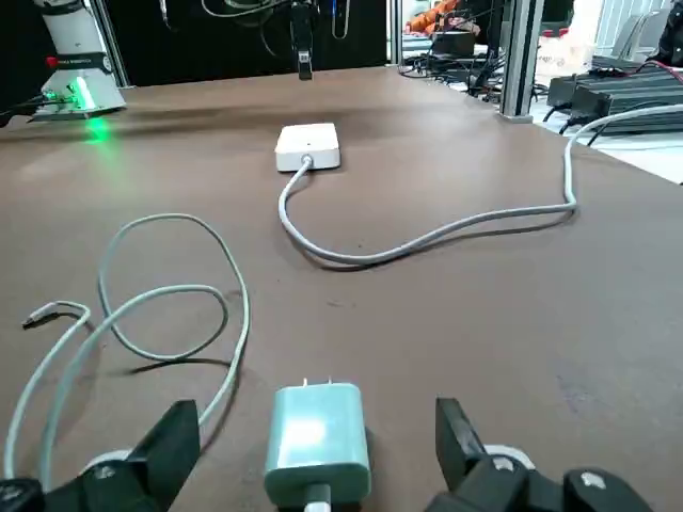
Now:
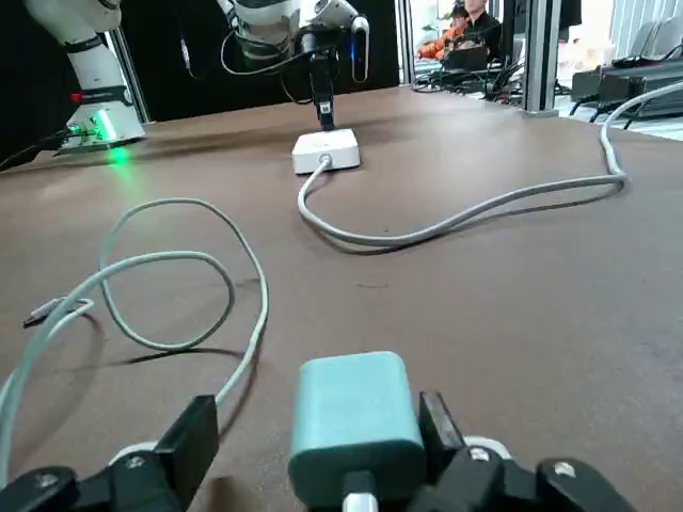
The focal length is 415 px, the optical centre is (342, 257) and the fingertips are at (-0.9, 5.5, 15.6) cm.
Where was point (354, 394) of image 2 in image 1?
[317, 421]
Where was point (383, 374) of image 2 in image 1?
[341, 404]
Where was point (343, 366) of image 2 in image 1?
[309, 394]
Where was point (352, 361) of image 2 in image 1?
[317, 390]
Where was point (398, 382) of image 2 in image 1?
[353, 411]
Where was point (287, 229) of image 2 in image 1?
[267, 236]
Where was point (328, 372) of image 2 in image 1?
[296, 400]
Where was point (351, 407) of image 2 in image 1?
[314, 433]
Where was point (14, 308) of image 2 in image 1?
[13, 310]
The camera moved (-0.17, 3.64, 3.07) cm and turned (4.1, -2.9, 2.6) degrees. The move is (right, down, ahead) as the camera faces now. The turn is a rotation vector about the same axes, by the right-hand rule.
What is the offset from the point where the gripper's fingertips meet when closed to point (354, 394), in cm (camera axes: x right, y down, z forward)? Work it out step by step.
Same point in image 1: (317, 421)
Lens distortion: small
Corrected for the turn = (317, 421) rotated by (-4.1, 2.9, -2.6) degrees = (346, 457)
Disparity in y = 457 - 394 = 63 px
Pixels from centre = 457 - 257 = 200 px
Depth = (focal length * move down - pixels from centre * move ahead) / disparity = (415 * 3.64 - 200 * 3.07) / 63 = (1510.6 - 614) / 63 = 896.6 / 63 = 14.2 cm
Right of the camera = (x - centre x) * depth / focal length = (354 - 342) * 14.2 / 415 = 0.4 cm
Down from the camera = (y - centre y) * depth / focal length = (394 - 257) * 14.2 / 415 = 4.7 cm
From the fingertips = (right, down, depth) - fingertips = (0.4, 4.7, 14.2) - (-0.9, 5.5, 15.6) = (1.3, -0.8, -1.4) cm
Would the fingertips close on that exact spot? yes
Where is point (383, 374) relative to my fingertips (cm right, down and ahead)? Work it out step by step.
Same point in image 1: (341, 404)
Lens distortion: small
Corrected for the turn = (341, 404) rotated by (-4.1, 2.9, -2.6) degrees = (370, 438)
Disparity in y = 438 - 374 = 64 px
Pixels from centre = 438 - 257 = 181 px
Depth = (focal length * move down - pixels from centre * move ahead) / disparity = (415 * 3.64 - 181 * 3.07) / 64 = (1510.6 - 555.67) / 64 = 954.93 / 64 = 14.9 cm
Right of the camera = (x - centre x) * depth / focal length = (383 - 342) * 14.9 / 415 = 1.5 cm
Down from the camera = (y - centre y) * depth / focal length = (374 - 257) * 14.9 / 415 = 4.2 cm
From the fingertips = (right, down, depth) - fingertips = (1.5, 4.2, 14.9) - (-0.9, 5.5, 15.6) = (2.4, -1.3, -0.7) cm
Would the fingertips close on that exact spot? maybe
